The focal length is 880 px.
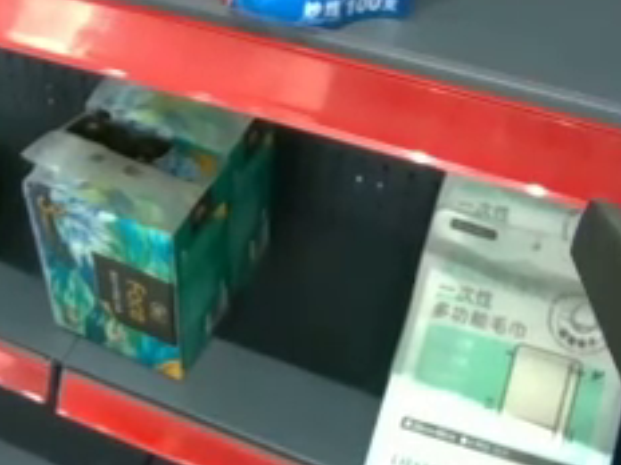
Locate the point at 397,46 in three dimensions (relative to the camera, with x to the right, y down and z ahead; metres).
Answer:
(0.038, -0.087, 0.428)

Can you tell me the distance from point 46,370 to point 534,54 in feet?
1.56

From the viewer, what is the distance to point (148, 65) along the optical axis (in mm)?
445

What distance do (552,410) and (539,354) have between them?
0.04 meters

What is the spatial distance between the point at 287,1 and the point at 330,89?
46 mm

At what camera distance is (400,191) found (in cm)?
84.4

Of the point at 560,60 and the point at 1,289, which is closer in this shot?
the point at 560,60

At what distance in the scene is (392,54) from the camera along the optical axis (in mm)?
424

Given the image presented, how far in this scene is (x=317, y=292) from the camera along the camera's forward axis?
2.684 ft

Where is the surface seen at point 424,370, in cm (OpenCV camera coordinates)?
(8.3, 10.6, 69.2)

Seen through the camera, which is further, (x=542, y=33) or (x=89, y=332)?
(x=89, y=332)

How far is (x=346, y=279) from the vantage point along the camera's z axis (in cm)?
83.1

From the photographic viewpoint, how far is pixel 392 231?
2.845ft

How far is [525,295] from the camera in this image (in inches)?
27.91

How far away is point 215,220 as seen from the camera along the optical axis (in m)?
0.68

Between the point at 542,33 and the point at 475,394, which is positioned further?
the point at 475,394

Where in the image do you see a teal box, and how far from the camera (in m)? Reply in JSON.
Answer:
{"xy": [148, 225], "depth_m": 0.606}

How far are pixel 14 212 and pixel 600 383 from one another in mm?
531

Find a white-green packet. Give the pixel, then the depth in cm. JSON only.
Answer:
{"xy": [501, 372], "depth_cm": 69.2}
